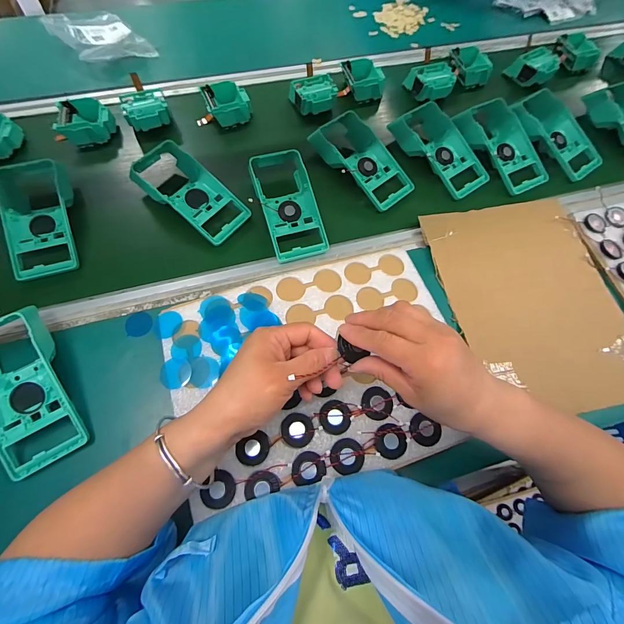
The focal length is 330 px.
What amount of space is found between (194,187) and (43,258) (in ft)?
0.784

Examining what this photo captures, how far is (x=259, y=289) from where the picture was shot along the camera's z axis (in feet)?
1.322

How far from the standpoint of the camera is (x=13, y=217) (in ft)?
1.532

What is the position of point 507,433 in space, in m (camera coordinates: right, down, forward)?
(0.151, 0.093, 0.251)

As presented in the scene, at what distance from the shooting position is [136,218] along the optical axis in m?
0.525

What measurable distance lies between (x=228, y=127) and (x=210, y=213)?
0.714 ft

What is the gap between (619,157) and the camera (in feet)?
2.056

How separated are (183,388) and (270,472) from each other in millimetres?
127

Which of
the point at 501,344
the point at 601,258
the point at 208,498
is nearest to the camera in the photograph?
the point at 208,498

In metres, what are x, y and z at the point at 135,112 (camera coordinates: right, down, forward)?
(-0.303, -0.344, 0.563)

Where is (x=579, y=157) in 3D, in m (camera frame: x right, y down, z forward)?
(0.489, -0.282, 0.597)

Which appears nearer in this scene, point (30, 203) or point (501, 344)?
point (501, 344)

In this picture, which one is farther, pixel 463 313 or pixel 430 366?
pixel 463 313

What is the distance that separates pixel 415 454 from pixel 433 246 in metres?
0.301

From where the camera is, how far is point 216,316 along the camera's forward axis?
0.384m

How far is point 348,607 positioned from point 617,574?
188 millimetres

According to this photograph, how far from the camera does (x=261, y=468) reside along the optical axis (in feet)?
1.067

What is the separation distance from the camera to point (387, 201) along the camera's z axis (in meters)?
0.533

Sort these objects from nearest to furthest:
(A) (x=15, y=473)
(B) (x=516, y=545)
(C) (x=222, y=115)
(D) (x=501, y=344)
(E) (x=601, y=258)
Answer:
(B) (x=516, y=545) → (A) (x=15, y=473) → (D) (x=501, y=344) → (E) (x=601, y=258) → (C) (x=222, y=115)

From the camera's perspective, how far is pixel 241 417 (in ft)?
0.761

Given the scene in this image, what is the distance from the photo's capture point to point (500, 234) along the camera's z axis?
0.510 metres

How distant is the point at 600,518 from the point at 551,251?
1.255 feet

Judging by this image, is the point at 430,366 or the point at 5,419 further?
the point at 5,419
